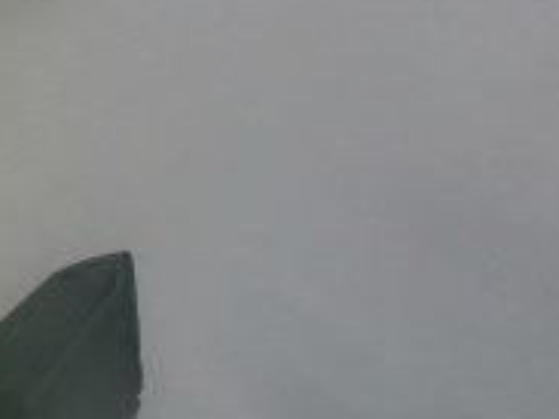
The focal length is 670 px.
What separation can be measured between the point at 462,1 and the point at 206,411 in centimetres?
18.4

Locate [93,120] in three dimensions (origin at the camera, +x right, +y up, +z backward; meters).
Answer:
(-0.062, 0.029, -0.229)

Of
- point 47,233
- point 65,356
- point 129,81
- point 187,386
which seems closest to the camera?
point 65,356

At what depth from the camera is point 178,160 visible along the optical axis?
210 millimetres

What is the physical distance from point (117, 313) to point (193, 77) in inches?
6.42

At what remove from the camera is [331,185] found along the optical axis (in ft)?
0.642

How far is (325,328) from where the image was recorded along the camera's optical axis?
0.162 m

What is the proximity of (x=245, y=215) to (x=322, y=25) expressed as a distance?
9.7 cm

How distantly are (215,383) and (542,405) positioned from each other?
75 millimetres

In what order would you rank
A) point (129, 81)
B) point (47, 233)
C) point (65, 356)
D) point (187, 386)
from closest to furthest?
point (65, 356) → point (187, 386) → point (47, 233) → point (129, 81)

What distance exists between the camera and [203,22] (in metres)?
0.263

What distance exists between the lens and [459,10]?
25.0 cm

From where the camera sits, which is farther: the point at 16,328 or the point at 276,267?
the point at 276,267

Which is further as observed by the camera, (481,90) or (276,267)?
(481,90)

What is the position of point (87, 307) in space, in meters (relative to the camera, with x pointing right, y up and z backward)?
(-0.023, -0.012, -0.082)

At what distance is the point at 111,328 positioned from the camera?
8.5cm

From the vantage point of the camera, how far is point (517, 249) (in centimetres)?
17.2

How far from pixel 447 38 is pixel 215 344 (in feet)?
0.469

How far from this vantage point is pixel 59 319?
0.258ft

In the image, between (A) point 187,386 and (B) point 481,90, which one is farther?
(B) point 481,90

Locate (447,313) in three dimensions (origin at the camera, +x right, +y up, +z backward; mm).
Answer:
(42, -26, -161)

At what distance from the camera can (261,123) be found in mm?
218

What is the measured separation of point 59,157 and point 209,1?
0.096 meters
